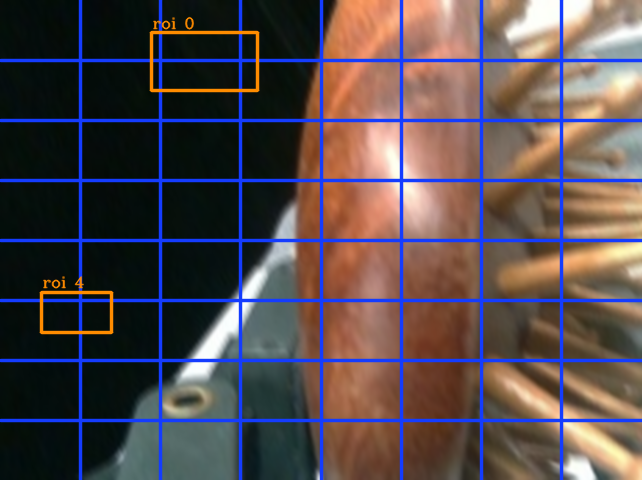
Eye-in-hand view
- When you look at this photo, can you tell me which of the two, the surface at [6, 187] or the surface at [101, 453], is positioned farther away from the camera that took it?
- The surface at [101, 453].
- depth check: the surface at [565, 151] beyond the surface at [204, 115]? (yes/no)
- No.
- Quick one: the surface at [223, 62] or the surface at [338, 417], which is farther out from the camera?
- The surface at [223, 62].
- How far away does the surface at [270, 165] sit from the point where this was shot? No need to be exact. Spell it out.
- One hundred forty-four centimetres.
